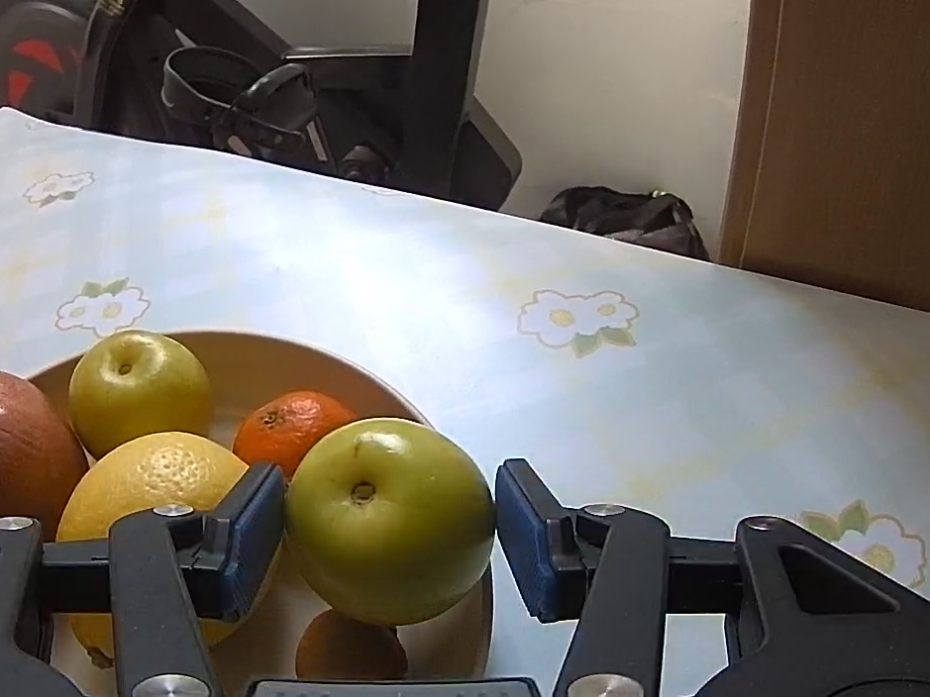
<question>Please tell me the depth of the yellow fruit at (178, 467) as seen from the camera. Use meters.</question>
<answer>0.170</answer>
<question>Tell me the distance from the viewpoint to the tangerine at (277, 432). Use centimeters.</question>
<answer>20.2</answer>
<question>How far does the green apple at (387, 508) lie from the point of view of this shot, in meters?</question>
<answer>0.126</answer>
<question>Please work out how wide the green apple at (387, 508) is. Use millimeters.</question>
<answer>38</answer>
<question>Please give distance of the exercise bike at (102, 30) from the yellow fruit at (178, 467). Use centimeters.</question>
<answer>78.8</answer>
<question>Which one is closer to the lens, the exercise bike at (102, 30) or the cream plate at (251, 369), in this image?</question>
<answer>cream plate</answer>
